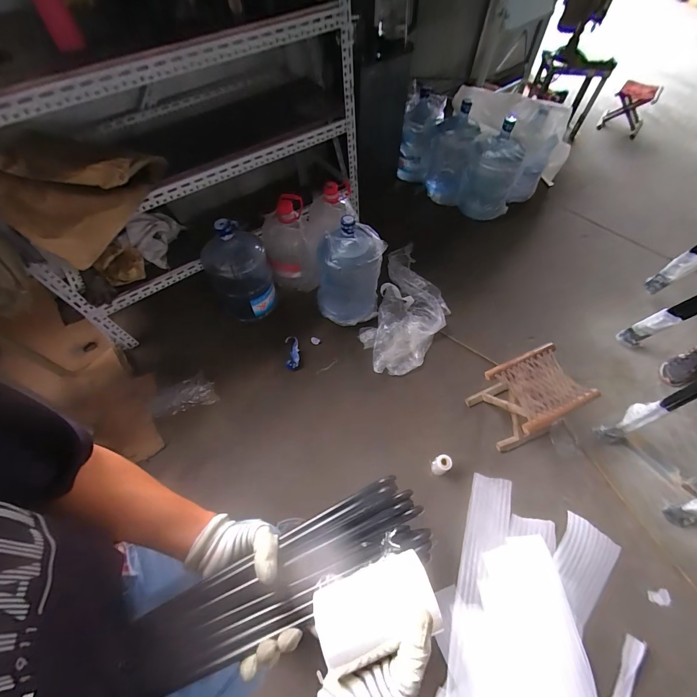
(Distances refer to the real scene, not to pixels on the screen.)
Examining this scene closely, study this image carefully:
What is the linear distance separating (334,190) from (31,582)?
1.497 m

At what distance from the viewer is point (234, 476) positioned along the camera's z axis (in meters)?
1.327

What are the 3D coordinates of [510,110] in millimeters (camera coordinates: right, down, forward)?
(824, -1213, 1690)

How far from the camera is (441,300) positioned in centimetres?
156.6

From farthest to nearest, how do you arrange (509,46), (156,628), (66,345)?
(509,46)
(66,345)
(156,628)

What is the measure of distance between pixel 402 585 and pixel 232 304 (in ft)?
4.343

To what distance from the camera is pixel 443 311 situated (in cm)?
158.4

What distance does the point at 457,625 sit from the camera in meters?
0.988

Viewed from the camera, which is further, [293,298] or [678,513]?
[293,298]

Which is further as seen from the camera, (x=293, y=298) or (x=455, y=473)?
(x=293, y=298)

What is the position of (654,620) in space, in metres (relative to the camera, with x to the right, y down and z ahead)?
(0.911, 0.810, 0.991)

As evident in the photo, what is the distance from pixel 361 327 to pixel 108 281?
1022mm

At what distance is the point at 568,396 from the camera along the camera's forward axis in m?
1.100

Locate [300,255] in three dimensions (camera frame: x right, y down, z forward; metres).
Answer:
(-0.209, -0.401, 1.440)

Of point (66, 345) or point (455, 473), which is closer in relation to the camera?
point (455, 473)

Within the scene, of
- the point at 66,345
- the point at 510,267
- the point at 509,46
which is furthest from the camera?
the point at 509,46

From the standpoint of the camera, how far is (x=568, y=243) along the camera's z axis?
176.8 cm

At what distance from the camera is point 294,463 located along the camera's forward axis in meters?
1.375

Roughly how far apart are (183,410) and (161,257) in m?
0.614

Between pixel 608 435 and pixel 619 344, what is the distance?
0.558m

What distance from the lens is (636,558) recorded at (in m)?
1.066

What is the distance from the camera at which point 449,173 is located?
1816 millimetres

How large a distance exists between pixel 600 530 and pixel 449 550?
0.513m
